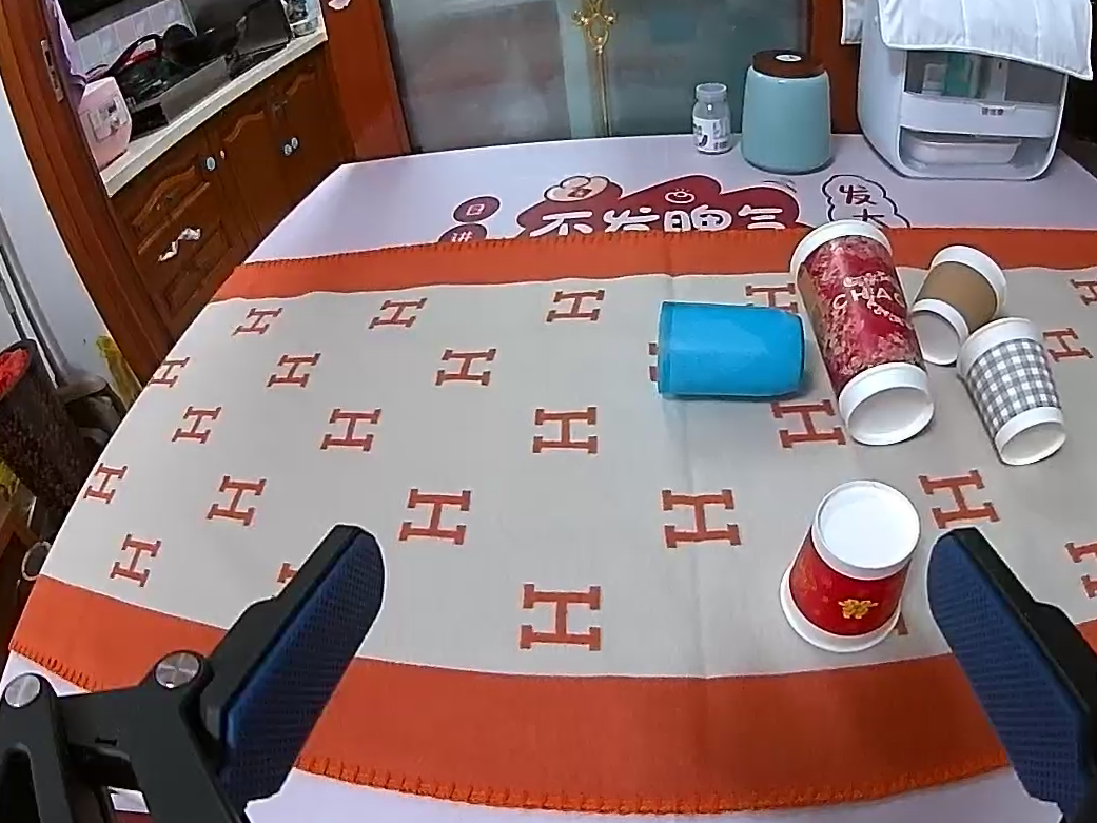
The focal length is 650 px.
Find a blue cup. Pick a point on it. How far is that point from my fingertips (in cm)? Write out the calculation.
Where the fingertips would meet: at (645, 519), depth ≈ 13.1 cm
Blue cup: at (712, 351), depth ≈ 44.7 cm
Ahead = object depth − fingertip depth = 44.7 − 13.1 = 31.6 cm
Right of the fingertips ≈ 4.6 cm
Down from the fingertips ≈ -3.4 cm
Straight-line distance = √(ahead² + right² + down²) = √(31.6² + 4.6² + (-3.4)²) = 32.1 cm
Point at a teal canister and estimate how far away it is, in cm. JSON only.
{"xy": [788, 99], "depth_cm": 71.2}
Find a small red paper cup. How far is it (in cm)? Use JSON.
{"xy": [841, 589], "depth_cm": 29.5}
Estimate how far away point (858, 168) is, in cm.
78.2
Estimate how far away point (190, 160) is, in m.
1.375
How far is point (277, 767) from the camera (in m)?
0.066
